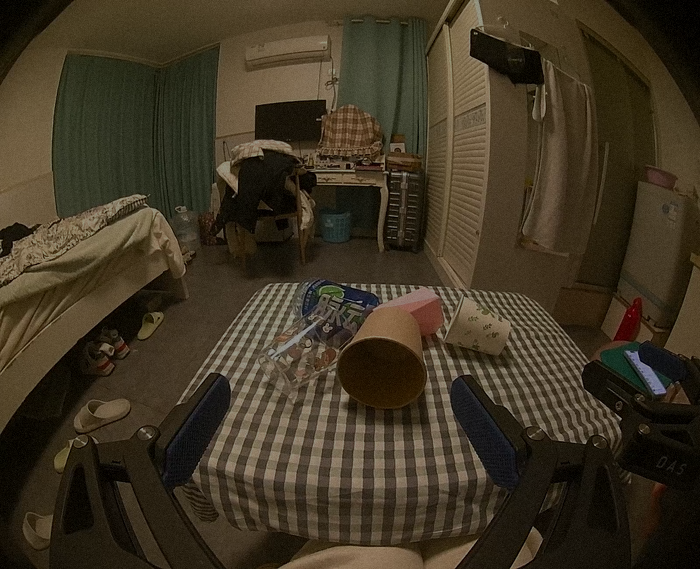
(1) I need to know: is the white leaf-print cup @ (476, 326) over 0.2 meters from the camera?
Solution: Yep.
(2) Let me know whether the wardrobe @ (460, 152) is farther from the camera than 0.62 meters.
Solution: Yep.
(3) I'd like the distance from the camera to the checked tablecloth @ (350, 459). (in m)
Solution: 0.206
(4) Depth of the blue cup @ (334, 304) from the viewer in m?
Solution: 0.344
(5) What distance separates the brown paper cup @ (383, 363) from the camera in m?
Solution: 0.312
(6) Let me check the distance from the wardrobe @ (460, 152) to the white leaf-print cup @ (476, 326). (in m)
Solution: 1.597
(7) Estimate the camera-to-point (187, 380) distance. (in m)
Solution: 0.922
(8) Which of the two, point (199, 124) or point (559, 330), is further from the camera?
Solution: point (199, 124)
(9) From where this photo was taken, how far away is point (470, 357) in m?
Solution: 0.323
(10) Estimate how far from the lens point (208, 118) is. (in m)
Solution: 2.290
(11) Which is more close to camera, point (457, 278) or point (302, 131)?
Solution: point (457, 278)
